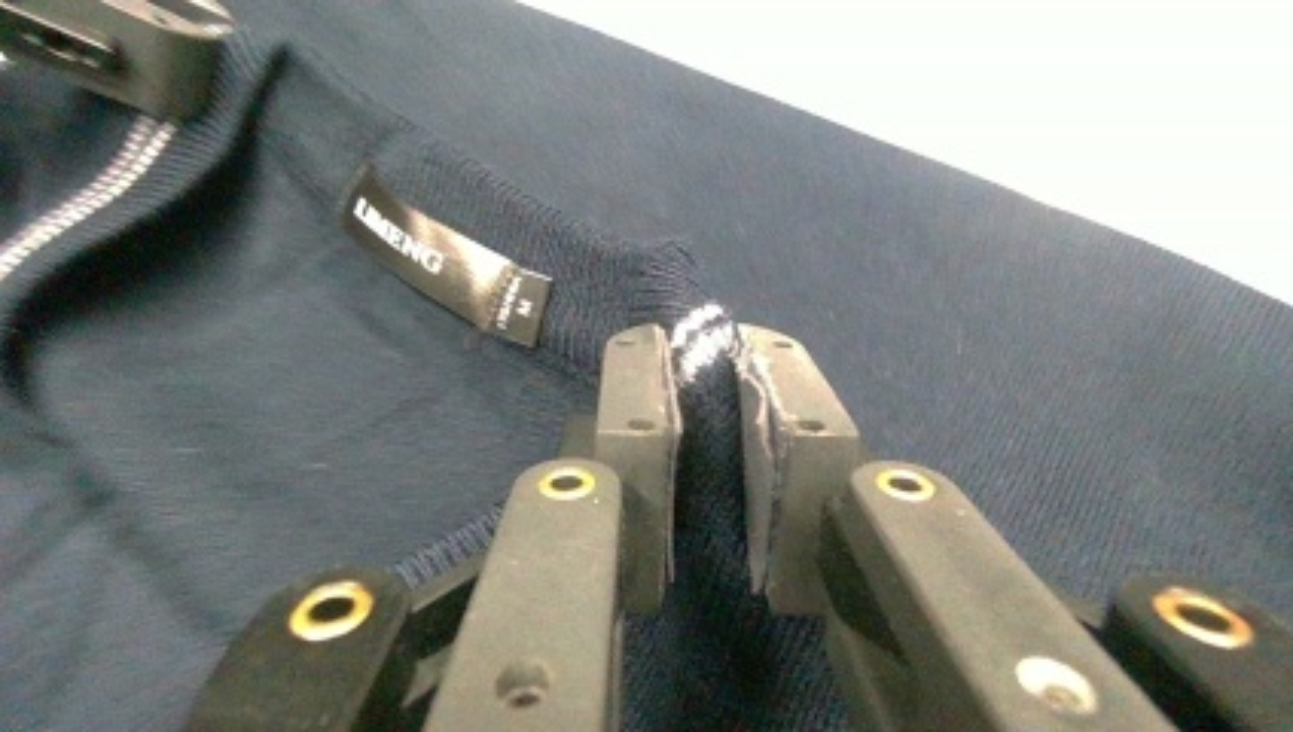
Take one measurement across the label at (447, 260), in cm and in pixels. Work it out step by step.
Real size ≈ 1.7 cm
Endpoints: (427, 293), (462, 236)
Size in pixels = √((462 − 427)² + (293 − 236)²) = 67 px
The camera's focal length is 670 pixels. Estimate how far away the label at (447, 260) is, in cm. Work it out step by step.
Distance = focal length × real size ÷ size in pixels = 670 × 1.7 ÷ 67 = 17.0 cm
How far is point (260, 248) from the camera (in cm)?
18.0
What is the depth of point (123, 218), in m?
0.17
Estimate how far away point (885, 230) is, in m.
0.18
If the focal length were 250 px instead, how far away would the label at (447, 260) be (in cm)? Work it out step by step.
Distance = focal length × real size ÷ size in pixels = 250 × 1.7 ÷ 67 = 6.3 cm
